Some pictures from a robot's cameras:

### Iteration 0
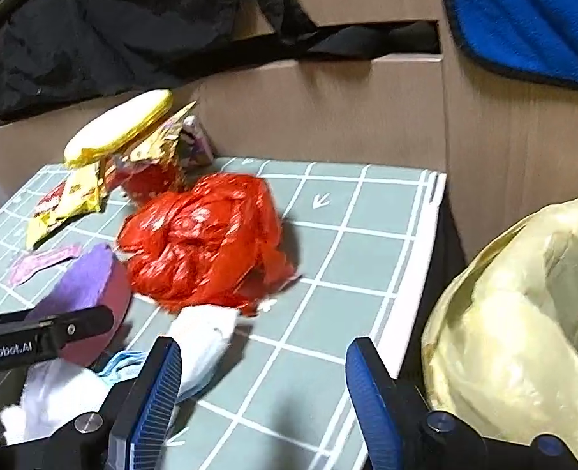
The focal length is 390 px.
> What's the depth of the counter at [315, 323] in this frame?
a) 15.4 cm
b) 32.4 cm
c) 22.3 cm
c
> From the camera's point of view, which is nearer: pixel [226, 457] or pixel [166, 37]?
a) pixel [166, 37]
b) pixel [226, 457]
b
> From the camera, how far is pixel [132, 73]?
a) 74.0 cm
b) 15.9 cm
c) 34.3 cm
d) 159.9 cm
c
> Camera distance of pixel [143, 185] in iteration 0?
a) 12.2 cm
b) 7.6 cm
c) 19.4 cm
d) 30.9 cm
d

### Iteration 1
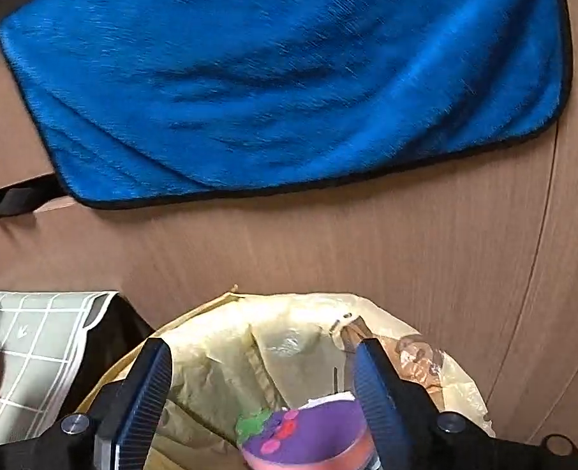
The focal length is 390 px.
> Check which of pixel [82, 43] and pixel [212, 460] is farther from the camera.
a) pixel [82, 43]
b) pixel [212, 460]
b

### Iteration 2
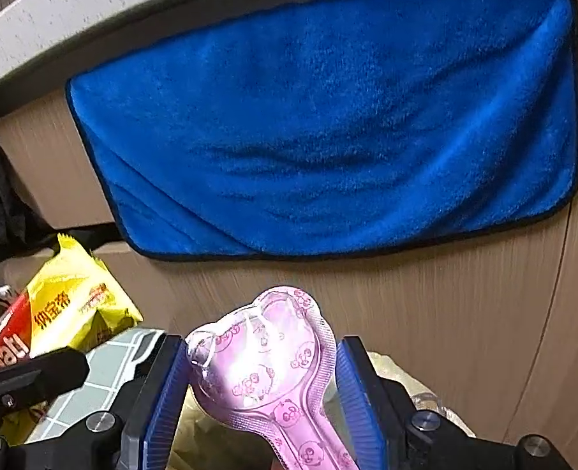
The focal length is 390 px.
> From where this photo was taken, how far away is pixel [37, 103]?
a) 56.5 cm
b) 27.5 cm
b
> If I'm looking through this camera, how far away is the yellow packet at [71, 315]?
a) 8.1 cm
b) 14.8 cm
b
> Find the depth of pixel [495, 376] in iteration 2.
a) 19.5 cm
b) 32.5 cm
b
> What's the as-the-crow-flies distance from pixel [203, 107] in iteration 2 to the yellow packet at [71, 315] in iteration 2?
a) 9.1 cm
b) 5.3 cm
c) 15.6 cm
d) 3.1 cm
c

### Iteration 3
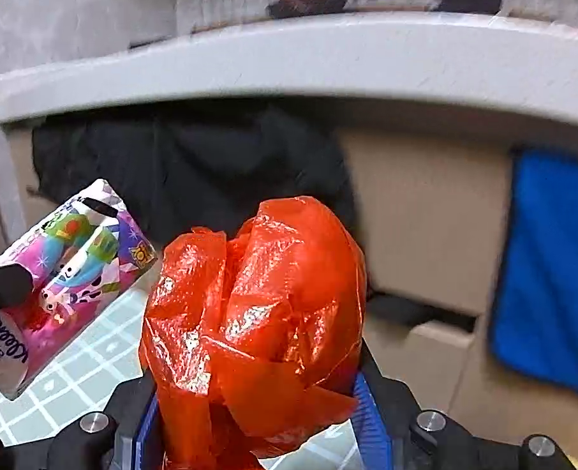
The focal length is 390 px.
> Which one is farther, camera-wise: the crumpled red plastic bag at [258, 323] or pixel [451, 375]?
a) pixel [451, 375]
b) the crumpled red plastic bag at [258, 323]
a
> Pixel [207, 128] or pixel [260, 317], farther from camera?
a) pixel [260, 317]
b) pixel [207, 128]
b
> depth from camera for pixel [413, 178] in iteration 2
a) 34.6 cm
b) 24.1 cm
b
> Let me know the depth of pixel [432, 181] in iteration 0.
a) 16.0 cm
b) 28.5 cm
b
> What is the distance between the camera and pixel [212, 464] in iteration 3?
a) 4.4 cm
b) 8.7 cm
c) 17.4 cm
b
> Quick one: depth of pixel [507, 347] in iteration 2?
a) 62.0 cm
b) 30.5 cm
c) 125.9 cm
b
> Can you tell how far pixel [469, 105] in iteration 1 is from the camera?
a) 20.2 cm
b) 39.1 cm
a
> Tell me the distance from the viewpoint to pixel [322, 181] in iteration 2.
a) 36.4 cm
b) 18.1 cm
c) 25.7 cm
c
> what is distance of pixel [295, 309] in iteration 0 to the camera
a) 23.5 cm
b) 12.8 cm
a
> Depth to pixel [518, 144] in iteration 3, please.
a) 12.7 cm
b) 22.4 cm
b
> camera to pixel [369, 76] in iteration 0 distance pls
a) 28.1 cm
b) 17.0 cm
a
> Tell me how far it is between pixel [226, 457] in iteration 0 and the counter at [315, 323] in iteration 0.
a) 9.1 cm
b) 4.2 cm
a
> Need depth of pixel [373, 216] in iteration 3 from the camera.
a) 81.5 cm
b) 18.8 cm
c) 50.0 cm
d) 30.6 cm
d
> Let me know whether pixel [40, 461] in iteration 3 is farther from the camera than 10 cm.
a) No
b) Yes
a
